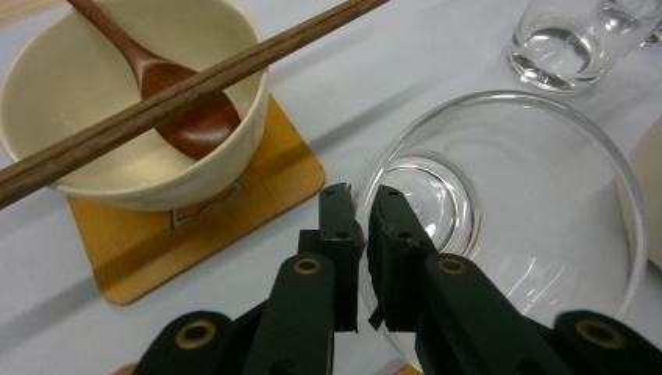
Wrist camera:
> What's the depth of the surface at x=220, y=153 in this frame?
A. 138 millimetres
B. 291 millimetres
A. 138 millimetres
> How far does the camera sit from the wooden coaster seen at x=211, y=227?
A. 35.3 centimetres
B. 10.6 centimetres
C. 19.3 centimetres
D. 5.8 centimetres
C. 19.3 centimetres
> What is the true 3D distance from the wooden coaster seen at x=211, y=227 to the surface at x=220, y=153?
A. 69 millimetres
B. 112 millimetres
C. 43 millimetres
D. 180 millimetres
A. 69 millimetres
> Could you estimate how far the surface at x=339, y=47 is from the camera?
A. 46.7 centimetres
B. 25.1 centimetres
B. 25.1 centimetres
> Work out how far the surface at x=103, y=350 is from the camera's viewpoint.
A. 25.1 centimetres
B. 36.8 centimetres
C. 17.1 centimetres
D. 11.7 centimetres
C. 17.1 centimetres
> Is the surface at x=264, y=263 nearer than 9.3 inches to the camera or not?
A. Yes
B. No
A. Yes
